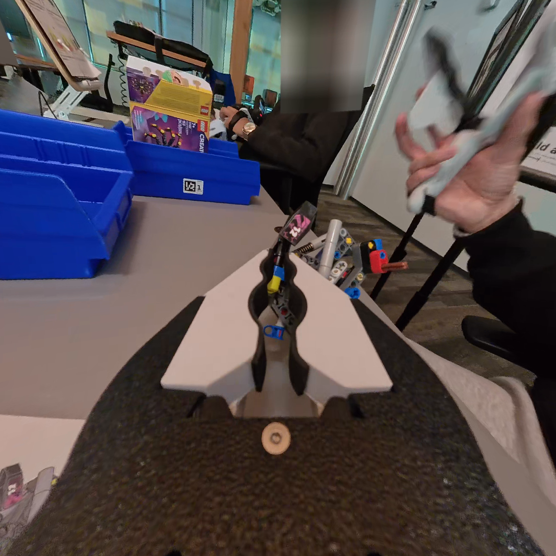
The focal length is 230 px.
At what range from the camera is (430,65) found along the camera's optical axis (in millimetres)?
242

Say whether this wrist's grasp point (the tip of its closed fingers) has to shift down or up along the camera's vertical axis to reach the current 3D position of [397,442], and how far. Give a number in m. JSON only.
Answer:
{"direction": "down", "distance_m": 0.049}

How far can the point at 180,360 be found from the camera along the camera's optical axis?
2.80 inches

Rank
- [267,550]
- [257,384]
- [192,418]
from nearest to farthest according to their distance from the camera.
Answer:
1. [267,550]
2. [192,418]
3. [257,384]

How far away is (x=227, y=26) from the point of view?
4856 mm

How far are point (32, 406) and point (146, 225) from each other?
0.828 feet

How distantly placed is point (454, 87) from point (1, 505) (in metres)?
0.460

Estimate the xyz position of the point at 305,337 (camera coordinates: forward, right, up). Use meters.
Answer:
(0.079, 0.009, -0.020)

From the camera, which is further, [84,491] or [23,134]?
[23,134]

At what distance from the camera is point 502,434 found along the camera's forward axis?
24.3cm

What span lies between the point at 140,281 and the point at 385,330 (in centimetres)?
24.5

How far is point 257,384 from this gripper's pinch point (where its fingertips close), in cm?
9.2

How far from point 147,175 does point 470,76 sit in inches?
123.21

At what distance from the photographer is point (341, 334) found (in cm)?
8.0

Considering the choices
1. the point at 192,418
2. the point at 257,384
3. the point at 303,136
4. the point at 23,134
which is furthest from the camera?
the point at 303,136

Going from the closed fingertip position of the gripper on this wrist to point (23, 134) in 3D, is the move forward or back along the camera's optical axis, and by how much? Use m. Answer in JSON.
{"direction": "forward", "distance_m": 0.139}

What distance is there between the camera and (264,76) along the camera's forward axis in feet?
16.241

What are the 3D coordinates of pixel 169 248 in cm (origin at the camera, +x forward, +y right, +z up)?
(30.4, -14.2, 3.8)

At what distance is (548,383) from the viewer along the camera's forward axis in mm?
274

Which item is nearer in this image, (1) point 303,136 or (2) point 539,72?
(2) point 539,72

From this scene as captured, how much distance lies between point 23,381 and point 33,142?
0.315 meters

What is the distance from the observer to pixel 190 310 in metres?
0.090

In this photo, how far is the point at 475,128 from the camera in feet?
0.849

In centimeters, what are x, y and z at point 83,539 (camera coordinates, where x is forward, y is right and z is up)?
(3.8, -3.1, -4.2)

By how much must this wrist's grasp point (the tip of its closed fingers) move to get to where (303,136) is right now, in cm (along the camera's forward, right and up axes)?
(65.3, 8.6, 47.3)

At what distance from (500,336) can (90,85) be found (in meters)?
1.220
